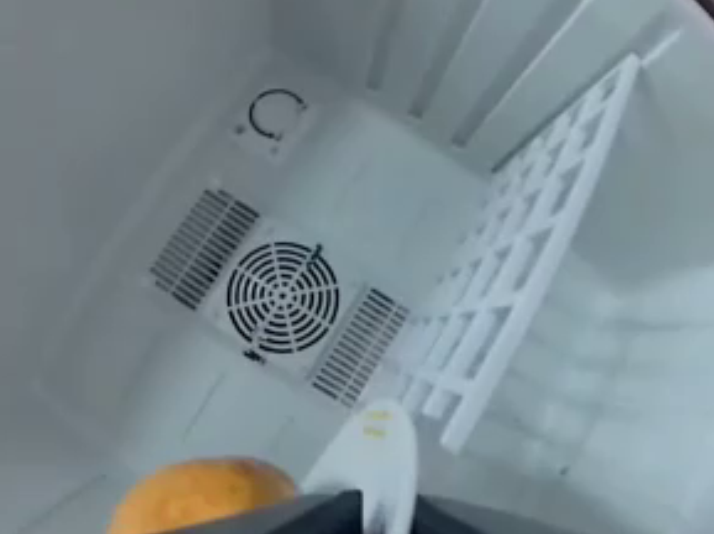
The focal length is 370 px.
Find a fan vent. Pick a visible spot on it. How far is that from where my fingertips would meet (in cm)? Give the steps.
Where the fingertips would meet: pixel (355, 483), depth ≈ 10.7 cm
Fan vent: pixel (280, 292), depth ≈ 26.1 cm
Ahead = object depth - fingertip depth = 26.1 - 10.7 = 15.4 cm
Right of the fingertips ≈ -6.3 cm
Down from the fingertips ≈ -6.4 cm
Distance = √(ahead² + right² + down²) = √(15.4² + (-6.3)² + (-6.4)²) = 17.8 cm
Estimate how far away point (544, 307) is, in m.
0.300
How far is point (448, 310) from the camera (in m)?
0.194
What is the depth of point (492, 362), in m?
0.110
